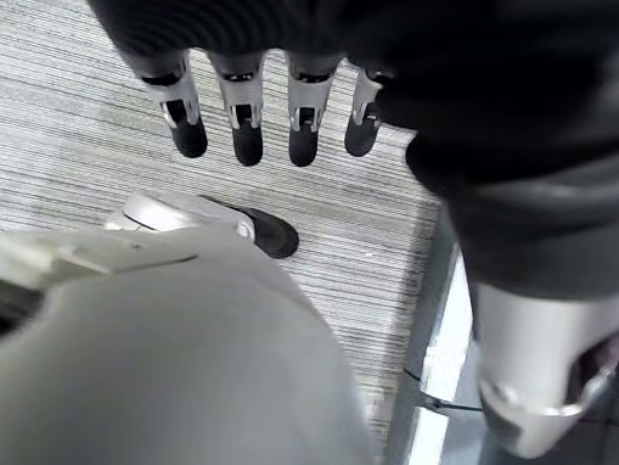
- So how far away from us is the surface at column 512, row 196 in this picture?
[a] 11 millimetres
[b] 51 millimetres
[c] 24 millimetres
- b
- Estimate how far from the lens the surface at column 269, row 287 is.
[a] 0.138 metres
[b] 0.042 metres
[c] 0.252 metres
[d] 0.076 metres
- a
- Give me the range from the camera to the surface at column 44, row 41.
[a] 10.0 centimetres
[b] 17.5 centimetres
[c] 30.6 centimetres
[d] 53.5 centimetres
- d
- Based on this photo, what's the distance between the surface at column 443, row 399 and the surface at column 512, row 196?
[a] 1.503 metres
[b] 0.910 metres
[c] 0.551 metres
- c
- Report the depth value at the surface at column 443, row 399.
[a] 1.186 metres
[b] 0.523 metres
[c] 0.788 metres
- b
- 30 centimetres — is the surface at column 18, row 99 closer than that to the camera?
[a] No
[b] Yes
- a
